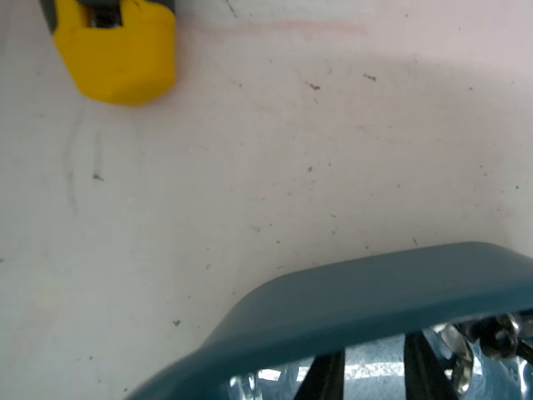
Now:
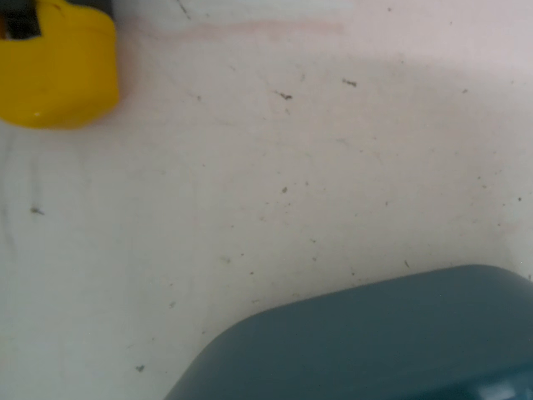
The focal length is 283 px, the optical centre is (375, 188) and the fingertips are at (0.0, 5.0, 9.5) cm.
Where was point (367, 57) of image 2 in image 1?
[386, 55]
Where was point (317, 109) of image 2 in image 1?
[341, 99]
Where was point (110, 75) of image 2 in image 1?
[171, 61]
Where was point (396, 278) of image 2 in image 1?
[404, 250]
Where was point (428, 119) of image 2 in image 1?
[437, 112]
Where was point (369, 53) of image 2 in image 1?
[388, 52]
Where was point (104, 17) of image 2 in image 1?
[169, 13]
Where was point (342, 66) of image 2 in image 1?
[364, 62]
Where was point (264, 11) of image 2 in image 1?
[299, 13]
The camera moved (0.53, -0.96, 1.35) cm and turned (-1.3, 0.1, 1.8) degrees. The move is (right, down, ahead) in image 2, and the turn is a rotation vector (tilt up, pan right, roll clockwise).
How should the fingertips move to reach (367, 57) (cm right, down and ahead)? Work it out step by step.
In image 1: (386, 55)
Lens distortion: small
Corrected for the turn = (386, 55) rotated by (1.3, -0.1, -1.8) degrees = (381, 47)
Disparity in x = 381 - 367 = 14 px
Pixels from centre = 381 - 375 = 6 px
Depth = (focal length * move right - pixels from centre * move ahead) / disparity = (283 * 0.53 - 6 * 1.35) / 14 = (149.99 - 8.1) / 14 = 141.89 / 14 = 10.1 cm
Right of the camera: about -0.3 cm
Down from the camera: about -4.4 cm
Offset = (right, down, depth) - fingertips = (-0.3, -4.4, 10.1) - (0.0, 5.0, 9.5) = (-0.3, -9.4, 0.6) cm
If I closed now, would that point be between the fingertips? no
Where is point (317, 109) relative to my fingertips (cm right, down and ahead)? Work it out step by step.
In image 1: (341, 99)
Lens distortion: small
Corrected for the turn = (341, 99) rotated by (1.3, -0.1, -1.8) degrees = (337, 93)
Disparity in x = 337 - 317 = 20 px
Pixels from centre = 337 - 375 = -38 px
Depth = (focal length * move right - pixels from centre * move ahead) / disparity = (283 * 0.53 - (-38) * 1.35) / 20 = (149.99 - (-51.3)) / 20 = 201.29 / 20 = 10.1 cm
Right of the camera: about -2.1 cm
Down from the camera: about -2.6 cm
Offset = (right, down, depth) - fingertips = (-2.1, -2.6, 10.1) - (0.0, 5.0, 9.5) = (-2.1, -7.6, 0.6) cm
If I closed now, would that point be between the fingertips? no
